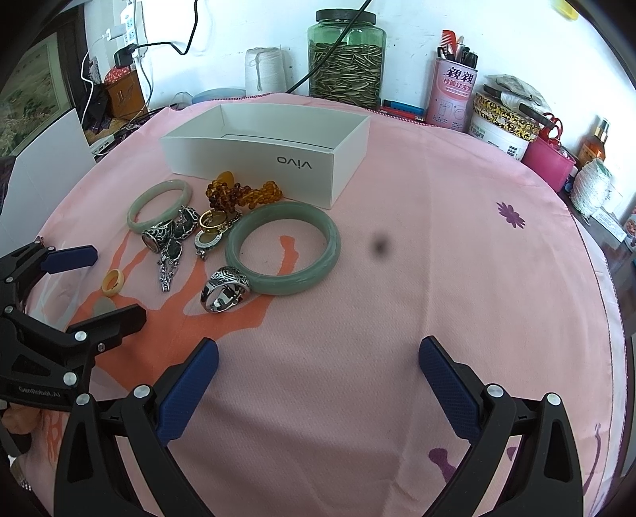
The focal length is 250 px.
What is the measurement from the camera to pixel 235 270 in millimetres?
124

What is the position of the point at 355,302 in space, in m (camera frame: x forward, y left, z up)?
(0.129, -0.019, -0.017)

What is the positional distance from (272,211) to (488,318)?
15.6cm

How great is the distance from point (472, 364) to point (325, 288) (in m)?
0.092

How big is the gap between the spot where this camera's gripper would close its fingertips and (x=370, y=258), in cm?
5.5

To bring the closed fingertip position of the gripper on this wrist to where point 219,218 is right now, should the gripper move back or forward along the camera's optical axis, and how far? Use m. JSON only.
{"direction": "forward", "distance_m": 0.028}

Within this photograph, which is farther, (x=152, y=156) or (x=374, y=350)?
(x=152, y=156)

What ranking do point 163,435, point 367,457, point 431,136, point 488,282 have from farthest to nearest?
point 431,136, point 488,282, point 367,457, point 163,435

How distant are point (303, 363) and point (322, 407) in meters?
0.023

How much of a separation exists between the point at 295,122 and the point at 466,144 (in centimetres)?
21.7

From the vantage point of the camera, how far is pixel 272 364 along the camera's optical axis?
0.109 meters

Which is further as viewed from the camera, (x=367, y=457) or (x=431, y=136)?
(x=431, y=136)

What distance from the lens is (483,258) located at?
0.479ft

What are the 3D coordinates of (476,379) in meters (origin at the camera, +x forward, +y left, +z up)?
(0.069, -0.057, -0.040)

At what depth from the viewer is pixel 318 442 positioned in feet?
0.286

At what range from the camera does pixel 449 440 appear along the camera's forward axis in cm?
8.2

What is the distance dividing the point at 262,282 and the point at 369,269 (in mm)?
62

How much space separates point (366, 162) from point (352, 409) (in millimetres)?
206

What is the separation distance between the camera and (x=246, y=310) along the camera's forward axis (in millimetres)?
127

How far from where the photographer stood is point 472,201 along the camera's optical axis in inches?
7.27

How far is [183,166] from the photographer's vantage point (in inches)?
7.91

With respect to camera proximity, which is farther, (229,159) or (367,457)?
(229,159)

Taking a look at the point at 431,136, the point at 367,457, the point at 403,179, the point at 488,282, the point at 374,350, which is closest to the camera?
the point at 367,457

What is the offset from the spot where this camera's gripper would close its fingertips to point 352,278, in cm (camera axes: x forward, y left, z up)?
(0.8, -1.9, 3.0)

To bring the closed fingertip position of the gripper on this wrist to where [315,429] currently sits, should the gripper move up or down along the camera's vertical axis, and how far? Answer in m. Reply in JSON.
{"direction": "down", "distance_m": 0.035}

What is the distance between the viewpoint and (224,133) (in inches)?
10.20

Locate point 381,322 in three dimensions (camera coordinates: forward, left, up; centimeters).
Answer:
(12.2, -3.2, -2.7)
